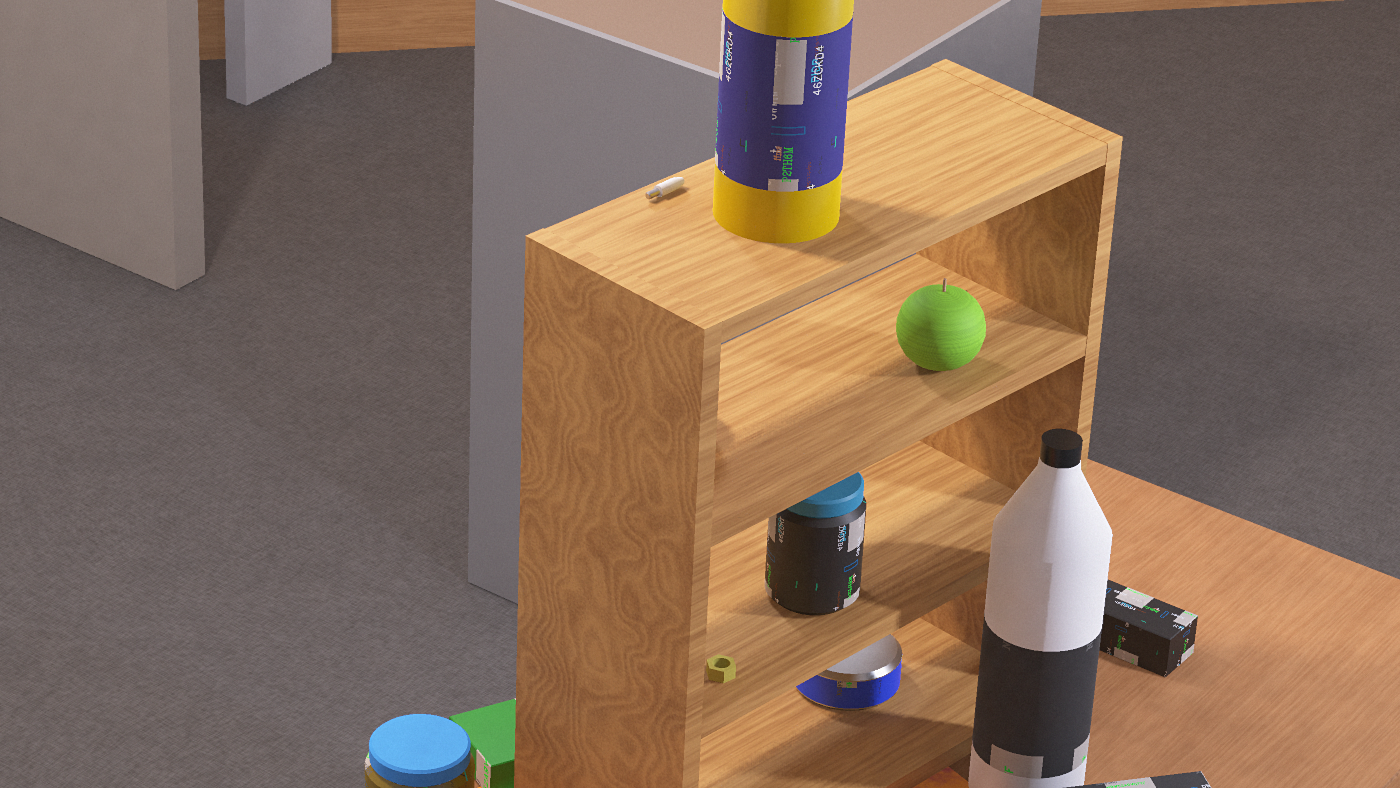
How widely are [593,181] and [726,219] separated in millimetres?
1607

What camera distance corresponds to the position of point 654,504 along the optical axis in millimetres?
2588

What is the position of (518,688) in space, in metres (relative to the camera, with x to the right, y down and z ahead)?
(-0.133, 0.215, 2.777)

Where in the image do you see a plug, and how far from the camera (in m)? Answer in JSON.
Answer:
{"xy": [665, 187], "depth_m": 2.645}

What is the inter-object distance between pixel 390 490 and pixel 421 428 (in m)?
0.156

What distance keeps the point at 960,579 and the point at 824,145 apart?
42.0 centimetres

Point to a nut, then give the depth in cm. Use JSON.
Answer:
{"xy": [721, 668], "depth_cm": 269.8}

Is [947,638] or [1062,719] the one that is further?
[947,638]

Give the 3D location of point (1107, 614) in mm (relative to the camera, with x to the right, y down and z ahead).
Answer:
(328, 177, 3055)

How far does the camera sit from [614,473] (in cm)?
260.8

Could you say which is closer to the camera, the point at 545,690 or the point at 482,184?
the point at 545,690

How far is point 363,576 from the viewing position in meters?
4.597

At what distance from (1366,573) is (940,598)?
20.88 inches

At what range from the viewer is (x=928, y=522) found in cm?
289.7

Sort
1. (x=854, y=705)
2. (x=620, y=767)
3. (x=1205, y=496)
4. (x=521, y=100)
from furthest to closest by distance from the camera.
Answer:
(x=1205, y=496), (x=521, y=100), (x=854, y=705), (x=620, y=767)

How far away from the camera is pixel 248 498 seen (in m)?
4.738

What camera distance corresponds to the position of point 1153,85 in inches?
231.47

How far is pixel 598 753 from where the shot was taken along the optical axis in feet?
8.966

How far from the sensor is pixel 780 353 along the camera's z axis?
2788 mm
